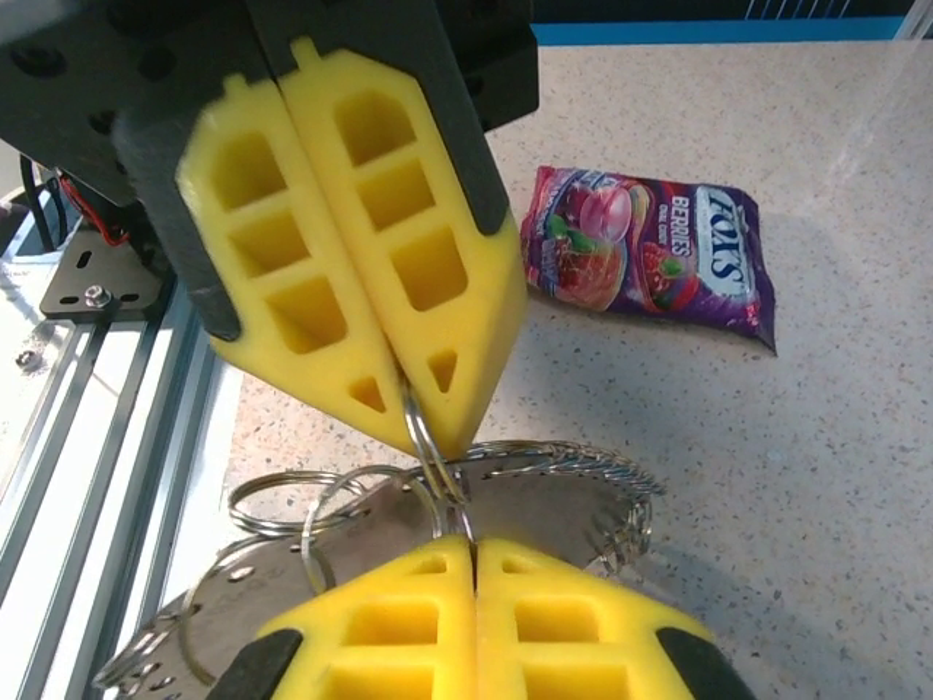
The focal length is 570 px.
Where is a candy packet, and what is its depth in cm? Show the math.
Pixel: (649, 248)
Opposite edges: (524, 219), (765, 272)
Apparent size = √((765 − 524)² + (272 − 219)²) = 247 px
Actual size ≈ 15.6 cm
Depth = focal length × actual size / apparent size = 570 × 15.6 / 247 = 36.0 cm
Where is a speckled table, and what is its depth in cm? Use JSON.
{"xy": [817, 481], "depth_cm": 28.6}
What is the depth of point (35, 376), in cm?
31.3
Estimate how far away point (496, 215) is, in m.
0.088
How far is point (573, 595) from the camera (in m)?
0.071
